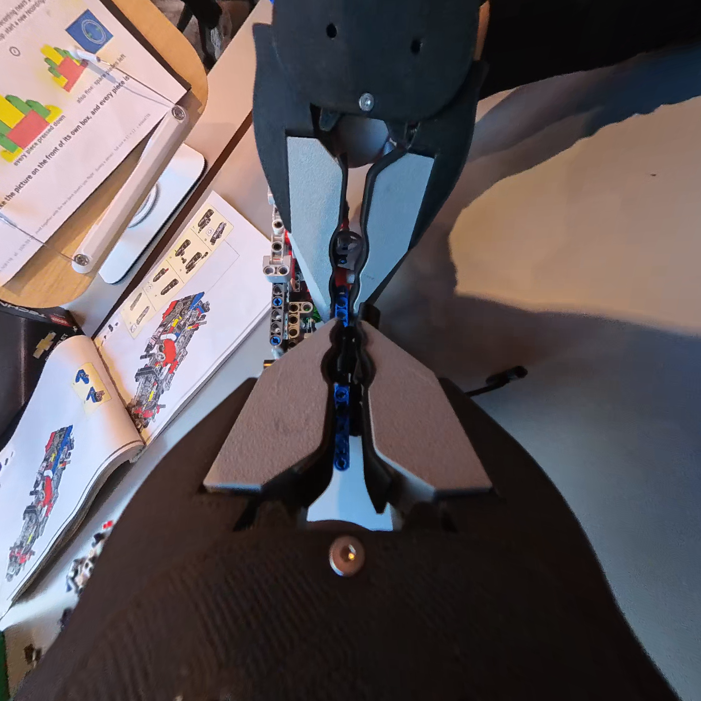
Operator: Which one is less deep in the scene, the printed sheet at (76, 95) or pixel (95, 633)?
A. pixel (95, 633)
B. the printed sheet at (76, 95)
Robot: A
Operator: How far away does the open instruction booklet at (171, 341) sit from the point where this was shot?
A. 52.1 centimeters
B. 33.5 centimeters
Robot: B
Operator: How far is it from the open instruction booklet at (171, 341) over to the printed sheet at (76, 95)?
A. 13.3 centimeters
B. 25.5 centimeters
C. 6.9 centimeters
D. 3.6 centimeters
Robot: B
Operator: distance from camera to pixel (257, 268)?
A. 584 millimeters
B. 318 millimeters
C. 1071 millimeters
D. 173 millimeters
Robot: B
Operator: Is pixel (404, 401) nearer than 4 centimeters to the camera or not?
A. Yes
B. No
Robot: B
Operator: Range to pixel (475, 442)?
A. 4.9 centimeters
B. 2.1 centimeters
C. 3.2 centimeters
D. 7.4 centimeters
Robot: D
